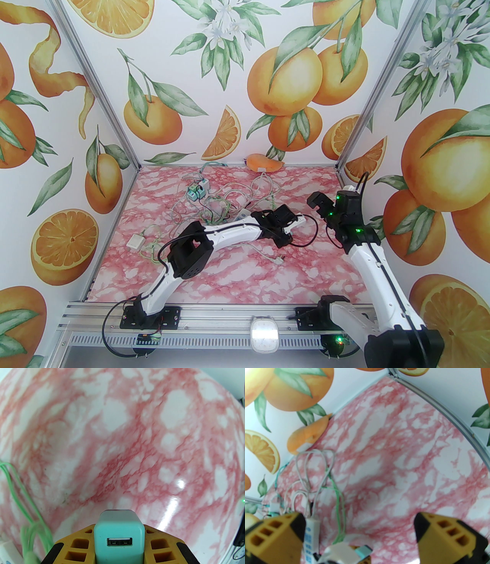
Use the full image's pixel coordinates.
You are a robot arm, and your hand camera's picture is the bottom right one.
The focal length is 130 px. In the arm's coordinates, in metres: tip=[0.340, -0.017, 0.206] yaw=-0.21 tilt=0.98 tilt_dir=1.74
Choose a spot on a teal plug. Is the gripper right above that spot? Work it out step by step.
Teal plug: at (363, 550)
Where the gripper would land: (405, 514)
Offset right in the image: about -0.071 m
Offset up in the image: about -0.073 m
Image right, in the arm's axes = (cos(yaw), sin(yaw)) = (cos(-0.21), sin(-0.21)) = (0.978, -0.208)
Image up, in the arm's axes = (-sin(yaw), cos(yaw)) = (0.208, 0.978)
Move = offset right * image right + offset up * image up = -0.071 * (0.978, -0.208) + (-0.073) * (0.208, 0.978) = (-0.085, -0.057) m
Target = tip + move = (0.340, -0.017) + (-0.085, -0.057) = (0.255, -0.074) m
Length of the move = sqrt((-0.085)^2 + (-0.057)^2) = 0.102 m
Lined up (within 0.02 m)? 0.102 >= 0.02, so no
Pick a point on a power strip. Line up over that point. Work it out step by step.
Power strip: at (310, 536)
Where the gripper would land: (405, 514)
Offset right in the image: about -0.282 m
Offset up in the image: about -0.082 m
Image right, in the arm's axes = (cos(yaw), sin(yaw)) = (cos(-0.21), sin(-0.21)) = (0.978, -0.208)
Image up, in the arm's axes = (-sin(yaw), cos(yaw)) = (0.208, 0.978)
Move = offset right * image right + offset up * image up = -0.282 * (0.978, -0.208) + (-0.082) * (0.208, 0.978) = (-0.293, -0.022) m
Target = tip + move = (0.340, -0.017) + (-0.293, -0.022) = (0.047, -0.039) m
Length of the move = sqrt((-0.293)^2 + (-0.022)^2) = 0.294 m
Already lined up (within 0.02 m)? 0.294 >= 0.02, so no
